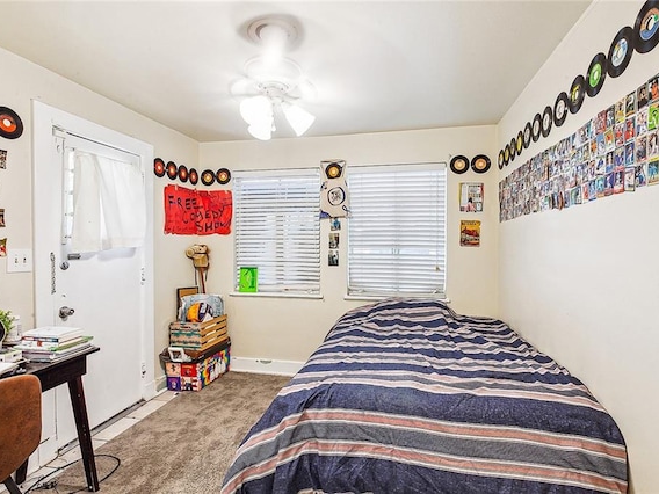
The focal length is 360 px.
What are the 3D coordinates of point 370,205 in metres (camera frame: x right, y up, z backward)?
(0.43, 0.43, -3.69)

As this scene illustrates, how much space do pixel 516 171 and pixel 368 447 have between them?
7.57ft

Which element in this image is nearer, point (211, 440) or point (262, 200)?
point (211, 440)

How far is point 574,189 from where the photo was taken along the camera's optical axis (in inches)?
70.4

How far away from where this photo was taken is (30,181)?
225cm

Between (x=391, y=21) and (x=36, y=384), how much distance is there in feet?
7.62

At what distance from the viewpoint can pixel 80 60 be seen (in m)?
2.23

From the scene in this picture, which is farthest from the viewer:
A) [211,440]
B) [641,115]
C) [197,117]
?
[197,117]

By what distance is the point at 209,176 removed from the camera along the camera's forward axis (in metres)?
4.01

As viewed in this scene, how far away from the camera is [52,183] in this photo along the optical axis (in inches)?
93.8

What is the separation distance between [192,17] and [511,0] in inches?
59.5

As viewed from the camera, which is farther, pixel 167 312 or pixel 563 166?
pixel 167 312

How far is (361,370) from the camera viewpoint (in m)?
1.88

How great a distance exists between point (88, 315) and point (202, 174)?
1937 millimetres

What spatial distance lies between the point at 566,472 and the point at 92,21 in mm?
2946

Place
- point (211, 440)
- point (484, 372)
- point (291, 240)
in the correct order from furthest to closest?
point (291, 240) → point (211, 440) → point (484, 372)

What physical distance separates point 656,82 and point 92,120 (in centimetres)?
326

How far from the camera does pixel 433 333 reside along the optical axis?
2585 mm

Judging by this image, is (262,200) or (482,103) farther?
(262,200)

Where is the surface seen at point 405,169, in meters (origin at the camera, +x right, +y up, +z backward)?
(0.77, 0.78, -3.58)

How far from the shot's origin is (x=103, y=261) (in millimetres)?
2810

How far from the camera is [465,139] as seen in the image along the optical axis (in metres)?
3.44

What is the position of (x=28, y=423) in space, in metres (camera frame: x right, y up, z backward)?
(-1.24, -0.73, -1.49)
